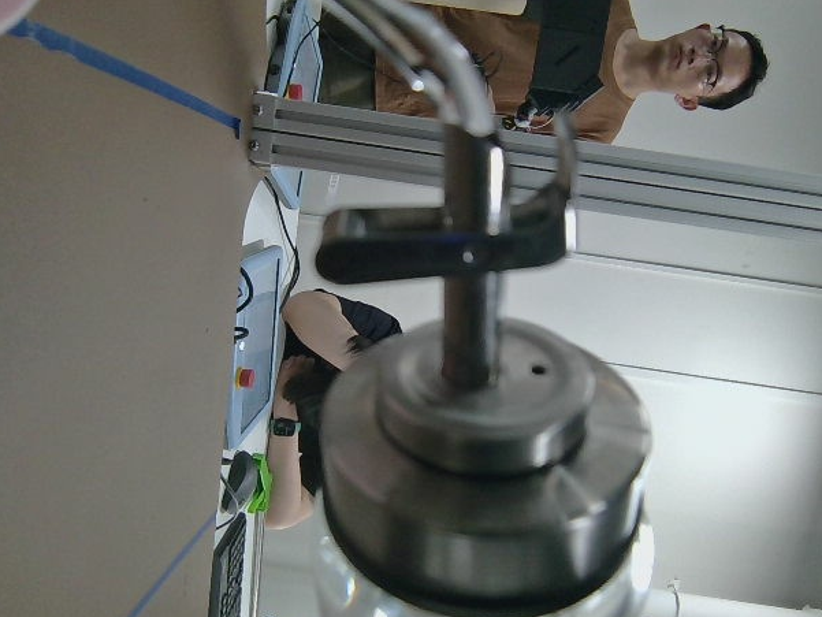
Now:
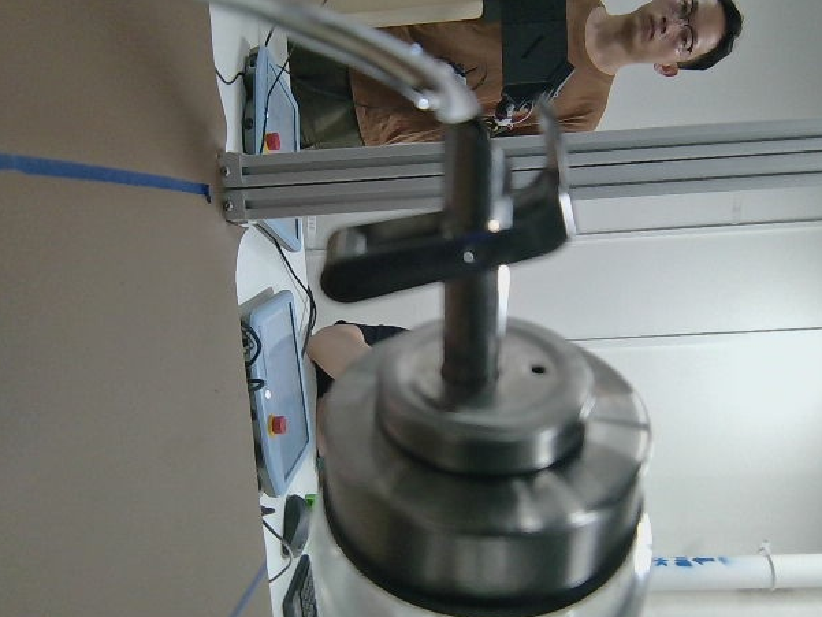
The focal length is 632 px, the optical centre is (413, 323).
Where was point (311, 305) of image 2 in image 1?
[295, 266]
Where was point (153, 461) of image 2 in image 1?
[138, 389]
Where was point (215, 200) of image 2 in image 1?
[243, 137]
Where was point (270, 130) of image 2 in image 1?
[294, 81]
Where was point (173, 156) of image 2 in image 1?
[213, 82]
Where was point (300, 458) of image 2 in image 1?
[258, 416]
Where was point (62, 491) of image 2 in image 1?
[51, 401]
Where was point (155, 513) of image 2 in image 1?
[130, 442]
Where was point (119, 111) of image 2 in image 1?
[175, 21]
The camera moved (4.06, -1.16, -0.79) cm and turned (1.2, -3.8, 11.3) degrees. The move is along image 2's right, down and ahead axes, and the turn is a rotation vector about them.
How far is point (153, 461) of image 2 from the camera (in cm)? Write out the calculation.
In image 1: (138, 389)
Lens distortion: small
Corrected for the turn = (138, 389) rotated by (-1.2, 3.8, -11.3) degrees = (204, 448)
Disparity in x = 204 - 153 = 51 px
Pixels from centre = 204 - 413 = -209 px
Depth = (focal length · move right - pixels from centre · move ahead) / disparity = (632 · 4.06 - (-209) · (-0.79)) / 51 = (2565.92 - 165.11) / 51 = 2400.81 / 51 = 47.1 cm
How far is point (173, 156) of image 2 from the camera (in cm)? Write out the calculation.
In image 1: (213, 82)
Lens distortion: small
Corrected for the turn = (213, 82) rotated by (-1.2, 3.8, -11.3) degrees = (219, 140)
Disparity in x = 219 - 173 = 46 px
Pixels from centre = 219 - 413 = -194 px
Depth = (focal length · move right - pixels from centre · move ahead) / disparity = (632 · 4.06 - (-194) · (-0.79)) / 46 = (2565.92 - 153.26) / 46 = 2412.66 / 46 = 52.4 cm
